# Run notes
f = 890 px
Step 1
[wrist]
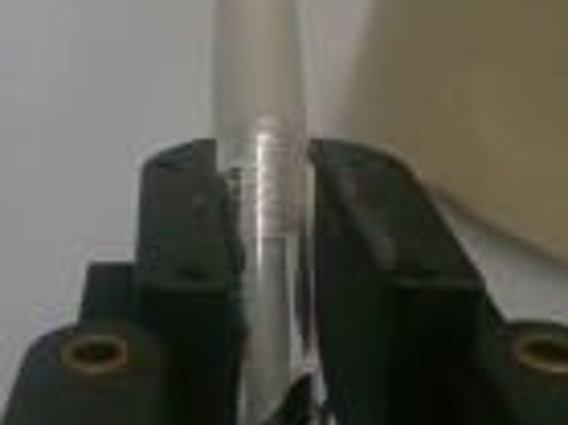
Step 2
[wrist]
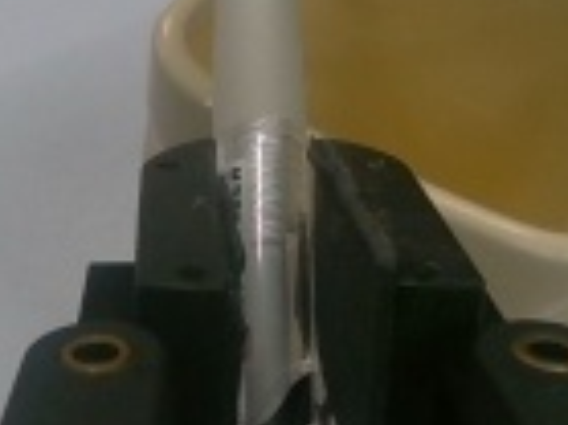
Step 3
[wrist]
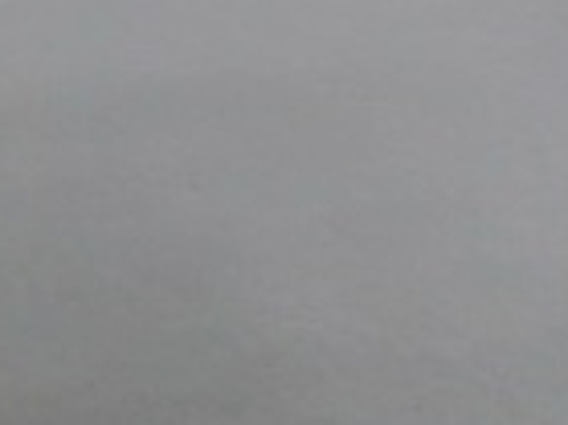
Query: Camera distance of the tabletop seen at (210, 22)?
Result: Around 19.0 cm.
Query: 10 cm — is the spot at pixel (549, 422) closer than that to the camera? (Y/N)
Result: N.
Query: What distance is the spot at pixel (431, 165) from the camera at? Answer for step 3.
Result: Around 17.8 cm.
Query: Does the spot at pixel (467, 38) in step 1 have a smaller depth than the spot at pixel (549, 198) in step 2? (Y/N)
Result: Y.
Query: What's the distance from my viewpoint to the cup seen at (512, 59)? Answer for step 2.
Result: Around 19.3 cm.
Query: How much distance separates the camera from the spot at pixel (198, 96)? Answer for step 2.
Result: Around 11.8 cm.
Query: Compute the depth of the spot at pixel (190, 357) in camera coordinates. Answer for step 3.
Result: Around 14.7 cm.
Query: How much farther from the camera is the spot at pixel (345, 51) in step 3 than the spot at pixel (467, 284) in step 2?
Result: 11.2 cm.
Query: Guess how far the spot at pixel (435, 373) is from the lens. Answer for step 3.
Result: Around 15.3 cm.
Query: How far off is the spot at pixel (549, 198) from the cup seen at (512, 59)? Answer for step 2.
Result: Around 3.2 cm.
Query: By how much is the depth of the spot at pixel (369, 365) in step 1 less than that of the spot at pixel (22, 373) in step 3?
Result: 5.7 cm.
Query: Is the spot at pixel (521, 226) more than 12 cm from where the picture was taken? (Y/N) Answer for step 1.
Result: Y.
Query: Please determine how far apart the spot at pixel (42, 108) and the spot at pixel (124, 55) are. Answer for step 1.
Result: Around 2.7 cm.
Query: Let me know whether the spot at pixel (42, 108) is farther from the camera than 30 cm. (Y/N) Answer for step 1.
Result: N.
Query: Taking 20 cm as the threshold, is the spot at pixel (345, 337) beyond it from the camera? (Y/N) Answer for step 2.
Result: N.
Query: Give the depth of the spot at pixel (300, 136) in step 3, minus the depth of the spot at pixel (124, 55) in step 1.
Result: -4.7 cm.
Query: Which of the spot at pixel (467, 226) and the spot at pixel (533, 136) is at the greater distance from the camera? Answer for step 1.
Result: The spot at pixel (467, 226).
